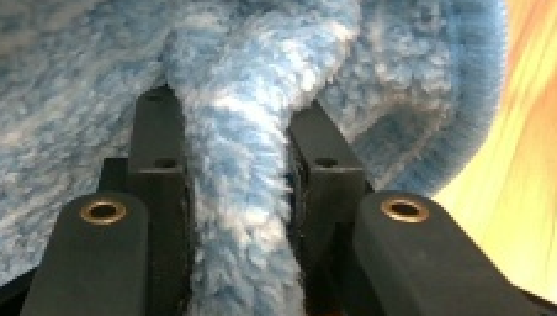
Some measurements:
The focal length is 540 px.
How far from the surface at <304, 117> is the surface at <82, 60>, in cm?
4.0 centimetres
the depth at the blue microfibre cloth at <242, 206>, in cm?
8.3 centimetres
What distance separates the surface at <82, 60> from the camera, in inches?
3.5 inches
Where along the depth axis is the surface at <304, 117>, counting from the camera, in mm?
94 millimetres
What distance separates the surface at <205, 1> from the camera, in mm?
97 millimetres
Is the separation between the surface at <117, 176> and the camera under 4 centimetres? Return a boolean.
false
